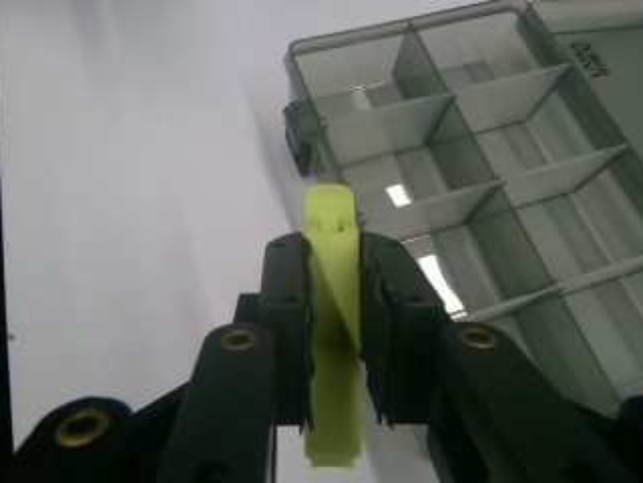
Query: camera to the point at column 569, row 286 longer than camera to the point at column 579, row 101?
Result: No
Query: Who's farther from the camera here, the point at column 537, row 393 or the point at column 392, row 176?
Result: point at column 392, row 176
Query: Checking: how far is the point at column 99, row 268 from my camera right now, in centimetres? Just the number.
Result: 20.1
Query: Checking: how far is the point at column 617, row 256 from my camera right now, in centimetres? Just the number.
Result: 22.5
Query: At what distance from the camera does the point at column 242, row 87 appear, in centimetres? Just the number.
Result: 24.8
